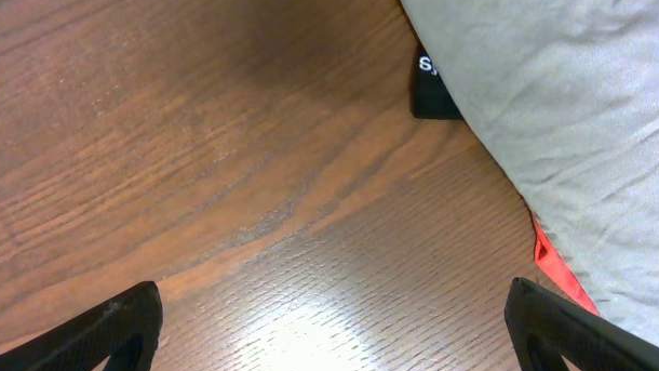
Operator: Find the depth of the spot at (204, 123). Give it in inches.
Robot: 8.9 in
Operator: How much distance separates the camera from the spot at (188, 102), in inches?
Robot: 8.9 in
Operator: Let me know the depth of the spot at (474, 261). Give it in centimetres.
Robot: 23.5 cm
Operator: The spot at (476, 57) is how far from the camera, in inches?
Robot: 8.4 in
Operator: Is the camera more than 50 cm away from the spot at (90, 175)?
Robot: no
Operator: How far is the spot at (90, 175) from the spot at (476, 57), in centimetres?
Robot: 25.7 cm
